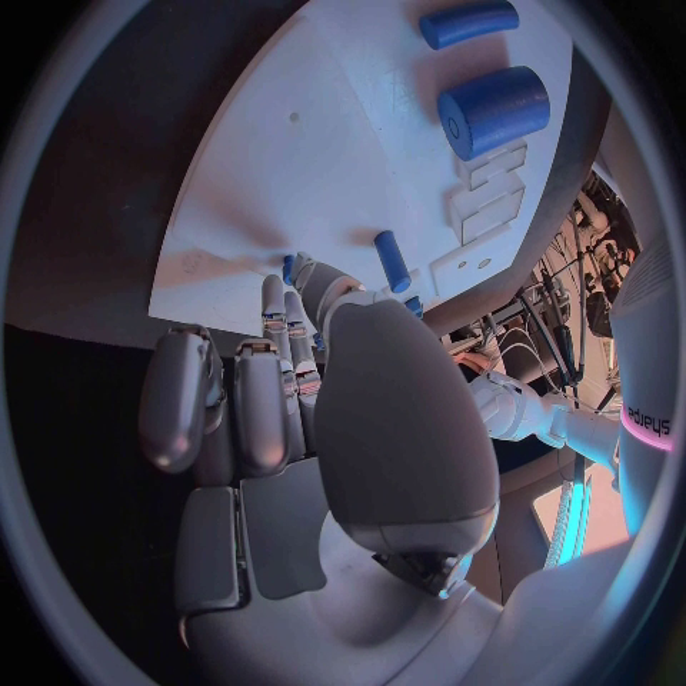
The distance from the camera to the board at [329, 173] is 0.099 meters.
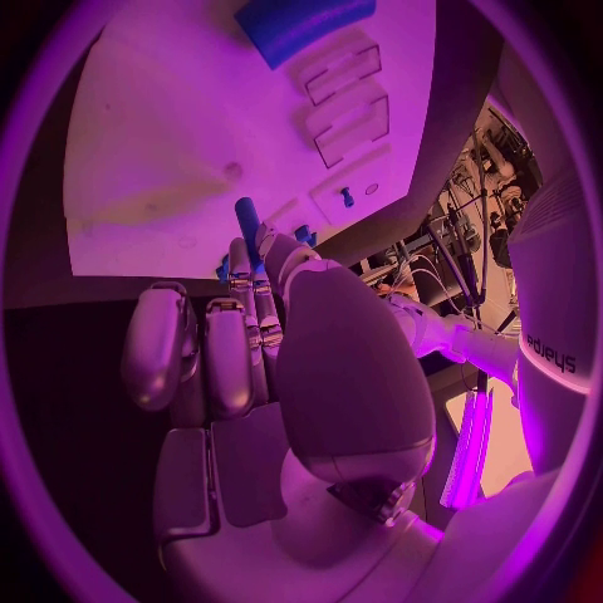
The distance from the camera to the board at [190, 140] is 0.087 meters.
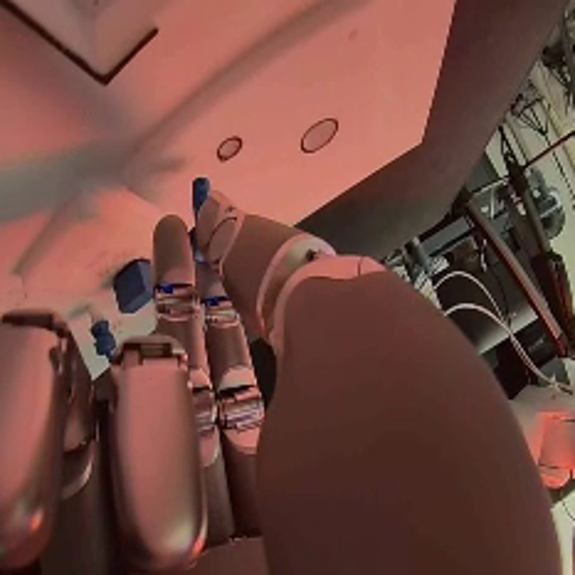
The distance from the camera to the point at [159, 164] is 0.132 meters.
